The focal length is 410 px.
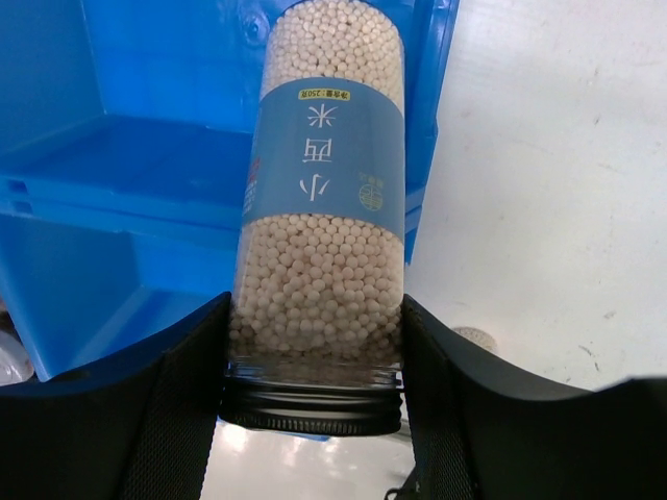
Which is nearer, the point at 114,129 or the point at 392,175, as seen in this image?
the point at 392,175

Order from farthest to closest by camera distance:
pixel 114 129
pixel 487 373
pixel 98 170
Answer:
pixel 114 129, pixel 98 170, pixel 487 373

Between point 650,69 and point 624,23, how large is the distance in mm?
31

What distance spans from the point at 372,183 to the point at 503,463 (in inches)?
3.73

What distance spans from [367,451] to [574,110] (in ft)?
1.25

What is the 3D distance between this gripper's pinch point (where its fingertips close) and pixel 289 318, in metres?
0.03

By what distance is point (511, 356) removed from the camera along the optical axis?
353 millimetres

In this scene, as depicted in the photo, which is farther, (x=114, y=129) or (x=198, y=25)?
(x=114, y=129)

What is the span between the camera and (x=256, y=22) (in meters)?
0.24

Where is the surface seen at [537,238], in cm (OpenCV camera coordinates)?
(14.6, -1.3, 29.1)

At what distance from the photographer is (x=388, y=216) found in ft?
0.45

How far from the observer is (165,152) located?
9.81 inches

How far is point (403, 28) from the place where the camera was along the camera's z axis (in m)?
0.22

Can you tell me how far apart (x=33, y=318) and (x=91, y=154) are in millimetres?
115

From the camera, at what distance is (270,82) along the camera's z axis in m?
0.16

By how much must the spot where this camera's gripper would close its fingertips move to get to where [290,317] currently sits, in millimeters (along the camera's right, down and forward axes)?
(-6, 1, -32)

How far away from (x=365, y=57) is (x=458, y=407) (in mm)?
128

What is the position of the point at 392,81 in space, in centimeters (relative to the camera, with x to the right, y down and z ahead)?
(2.3, -6.7, 15.7)

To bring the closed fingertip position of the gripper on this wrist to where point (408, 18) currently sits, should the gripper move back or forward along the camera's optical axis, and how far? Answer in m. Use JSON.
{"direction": "forward", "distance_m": 0.070}

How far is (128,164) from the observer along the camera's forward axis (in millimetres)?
232

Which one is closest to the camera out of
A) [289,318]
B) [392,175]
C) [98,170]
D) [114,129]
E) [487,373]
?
[487,373]

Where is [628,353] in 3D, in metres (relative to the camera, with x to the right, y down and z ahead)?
(0.243, 0.080, 0.332)

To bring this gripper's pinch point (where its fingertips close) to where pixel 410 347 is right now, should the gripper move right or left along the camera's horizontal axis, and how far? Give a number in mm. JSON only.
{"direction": "right", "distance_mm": 28}

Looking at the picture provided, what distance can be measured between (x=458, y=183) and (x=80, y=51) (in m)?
0.26

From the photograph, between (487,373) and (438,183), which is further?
(438,183)

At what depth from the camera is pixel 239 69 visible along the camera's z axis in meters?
0.26

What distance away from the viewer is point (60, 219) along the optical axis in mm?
203
